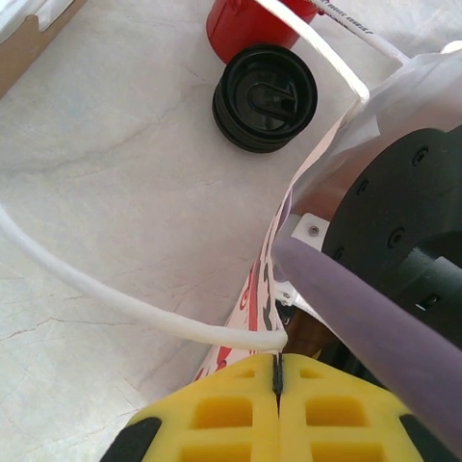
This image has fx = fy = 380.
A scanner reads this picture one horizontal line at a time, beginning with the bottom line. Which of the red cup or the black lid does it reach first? the black lid
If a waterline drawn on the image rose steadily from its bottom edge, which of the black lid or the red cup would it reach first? the black lid
